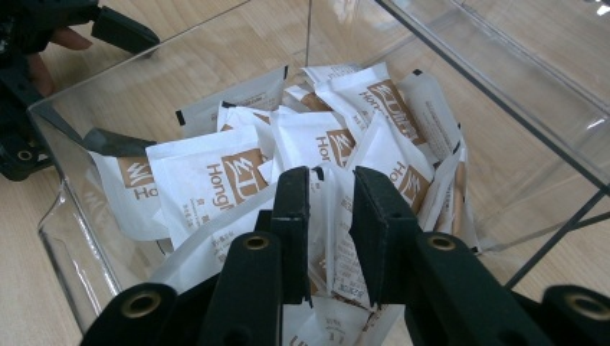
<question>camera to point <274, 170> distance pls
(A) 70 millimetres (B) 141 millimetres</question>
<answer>(B) 141 millimetres</answer>
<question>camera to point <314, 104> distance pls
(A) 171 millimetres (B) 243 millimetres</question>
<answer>(A) 171 millimetres</answer>
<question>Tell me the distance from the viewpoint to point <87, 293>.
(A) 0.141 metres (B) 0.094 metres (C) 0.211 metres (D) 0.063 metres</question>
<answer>(B) 0.094 metres</answer>
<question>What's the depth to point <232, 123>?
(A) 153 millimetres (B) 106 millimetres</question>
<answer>(A) 153 millimetres</answer>
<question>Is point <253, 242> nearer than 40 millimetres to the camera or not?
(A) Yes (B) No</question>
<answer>(B) No</answer>
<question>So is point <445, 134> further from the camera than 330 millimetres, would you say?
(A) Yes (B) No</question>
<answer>(B) No</answer>
